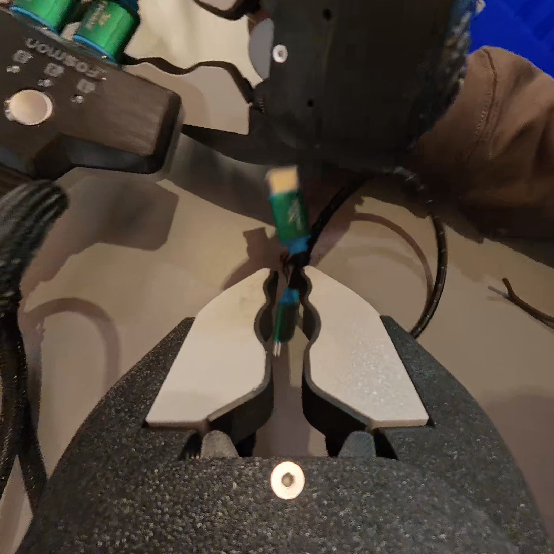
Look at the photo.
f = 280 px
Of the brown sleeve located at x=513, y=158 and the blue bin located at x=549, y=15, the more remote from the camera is the blue bin.
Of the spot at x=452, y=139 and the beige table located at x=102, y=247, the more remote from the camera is the spot at x=452, y=139.
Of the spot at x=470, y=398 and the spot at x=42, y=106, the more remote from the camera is the spot at x=42, y=106.
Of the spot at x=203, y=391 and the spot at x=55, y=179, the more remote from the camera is the spot at x=55, y=179.
